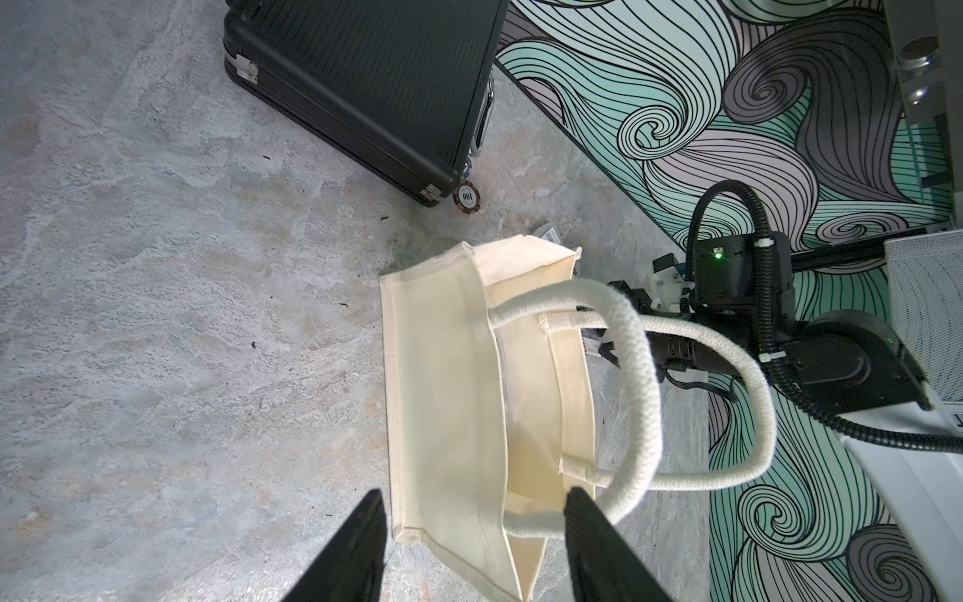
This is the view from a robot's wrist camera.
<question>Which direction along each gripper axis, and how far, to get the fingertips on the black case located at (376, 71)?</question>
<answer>left: 9.0 centimeters, up: 12.9 centimeters, forward: 30.4 centimeters</answer>
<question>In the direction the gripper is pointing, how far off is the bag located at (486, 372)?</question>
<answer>~12.1 centimeters</answer>
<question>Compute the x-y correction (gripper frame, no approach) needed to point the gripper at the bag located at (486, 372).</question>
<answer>right: 0.8 centimeters, down: 5.2 centimeters</answer>
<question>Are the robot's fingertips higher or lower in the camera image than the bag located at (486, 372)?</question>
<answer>lower</answer>
